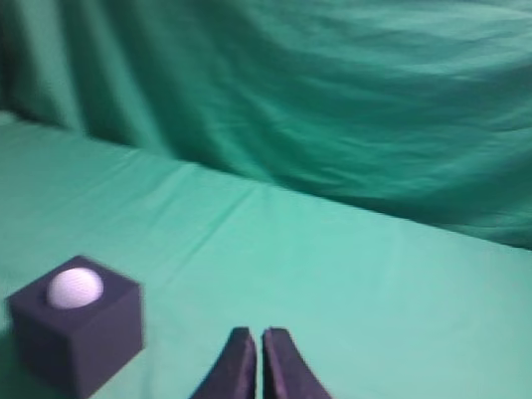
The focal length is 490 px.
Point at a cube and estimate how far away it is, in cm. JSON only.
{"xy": [79, 333], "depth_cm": 38.9}
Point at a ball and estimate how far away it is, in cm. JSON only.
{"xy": [75, 287], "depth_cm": 41.3}
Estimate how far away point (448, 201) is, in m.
0.722
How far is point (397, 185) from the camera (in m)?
0.743
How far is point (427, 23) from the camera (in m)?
0.632
